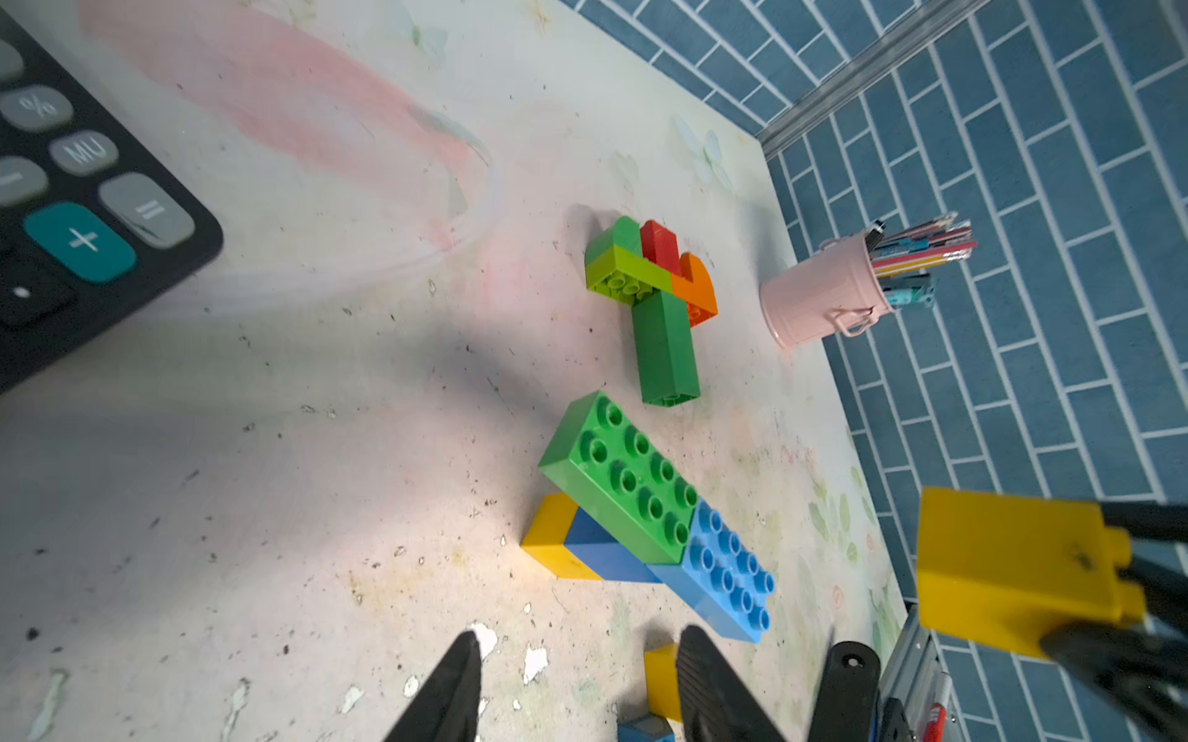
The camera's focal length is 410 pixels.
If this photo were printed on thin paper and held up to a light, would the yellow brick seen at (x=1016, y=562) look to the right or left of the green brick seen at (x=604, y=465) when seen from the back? Left.
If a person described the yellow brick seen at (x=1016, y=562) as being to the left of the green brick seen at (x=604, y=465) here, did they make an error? Yes.
